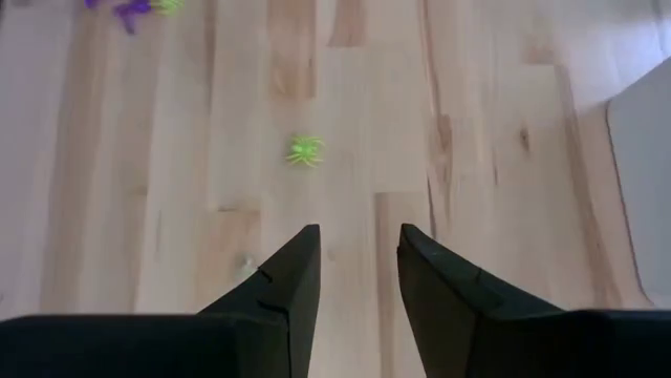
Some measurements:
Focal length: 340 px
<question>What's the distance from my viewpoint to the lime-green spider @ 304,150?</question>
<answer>~27.2 cm</answer>
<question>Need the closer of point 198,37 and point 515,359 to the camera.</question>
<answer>point 515,359</answer>
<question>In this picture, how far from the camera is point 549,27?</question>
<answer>~30.1 cm</answer>
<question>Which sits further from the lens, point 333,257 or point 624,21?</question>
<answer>point 624,21</answer>
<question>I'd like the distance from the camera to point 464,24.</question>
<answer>~30.0 cm</answer>
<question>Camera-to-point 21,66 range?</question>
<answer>~28.3 cm</answer>
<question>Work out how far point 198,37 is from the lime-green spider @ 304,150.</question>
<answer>~13.8 cm</answer>
